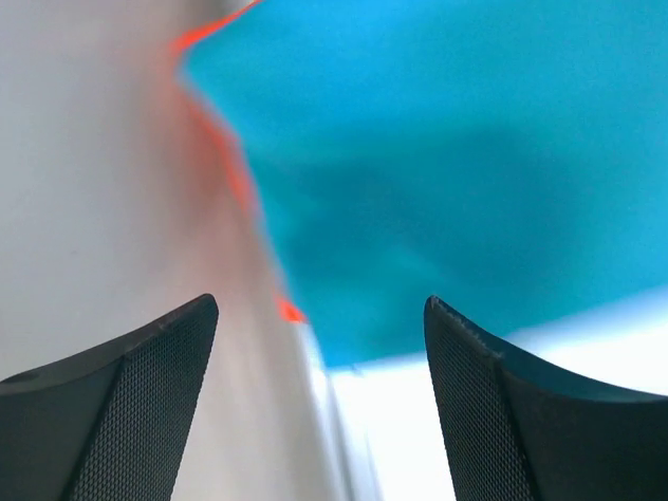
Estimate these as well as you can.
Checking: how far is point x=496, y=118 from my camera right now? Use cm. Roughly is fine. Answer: It's about 17 centimeters away.
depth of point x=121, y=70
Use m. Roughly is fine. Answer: 0.22 meters from the camera.
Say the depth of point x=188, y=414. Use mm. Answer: 121 millimeters.
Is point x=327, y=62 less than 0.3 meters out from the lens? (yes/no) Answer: Yes
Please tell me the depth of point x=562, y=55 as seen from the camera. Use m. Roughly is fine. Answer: Looks like 0.17 meters.
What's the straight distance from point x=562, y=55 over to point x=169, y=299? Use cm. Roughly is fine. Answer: Somewhere around 22 centimeters.
